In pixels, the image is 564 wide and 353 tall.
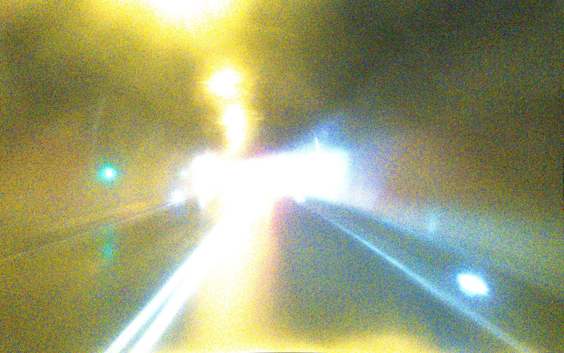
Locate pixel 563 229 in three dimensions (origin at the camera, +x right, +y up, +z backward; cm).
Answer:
(367, -71, -629)

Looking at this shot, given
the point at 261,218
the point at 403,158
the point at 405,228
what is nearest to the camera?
the point at 405,228

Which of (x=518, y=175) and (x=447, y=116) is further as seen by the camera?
(x=447, y=116)

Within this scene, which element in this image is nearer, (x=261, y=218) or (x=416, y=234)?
(x=416, y=234)

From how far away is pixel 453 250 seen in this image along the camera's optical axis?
30.5 feet

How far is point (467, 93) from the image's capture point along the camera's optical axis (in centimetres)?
936

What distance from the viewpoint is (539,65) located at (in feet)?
22.4

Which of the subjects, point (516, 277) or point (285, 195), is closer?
point (516, 277)

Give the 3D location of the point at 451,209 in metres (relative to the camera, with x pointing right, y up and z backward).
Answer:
(3.54, -0.73, -10.21)

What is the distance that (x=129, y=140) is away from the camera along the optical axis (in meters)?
22.7

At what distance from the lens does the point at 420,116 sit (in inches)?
476

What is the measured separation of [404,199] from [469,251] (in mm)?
4858

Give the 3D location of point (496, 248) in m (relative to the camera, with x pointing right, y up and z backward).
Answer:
(3.51, -1.19, -7.95)

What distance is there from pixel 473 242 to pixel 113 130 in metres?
15.6

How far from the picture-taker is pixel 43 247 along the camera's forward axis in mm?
9828

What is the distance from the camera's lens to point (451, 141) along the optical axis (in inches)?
406

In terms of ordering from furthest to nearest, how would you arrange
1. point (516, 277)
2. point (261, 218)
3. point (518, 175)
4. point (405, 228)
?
1. point (261, 218)
2. point (405, 228)
3. point (518, 175)
4. point (516, 277)

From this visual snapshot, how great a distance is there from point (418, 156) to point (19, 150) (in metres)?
10.4

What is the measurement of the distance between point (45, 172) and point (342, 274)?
33.3 feet

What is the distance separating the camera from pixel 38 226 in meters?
12.6

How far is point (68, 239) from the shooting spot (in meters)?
11.2

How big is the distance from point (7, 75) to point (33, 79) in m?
1.09

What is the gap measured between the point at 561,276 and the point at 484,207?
259 centimetres
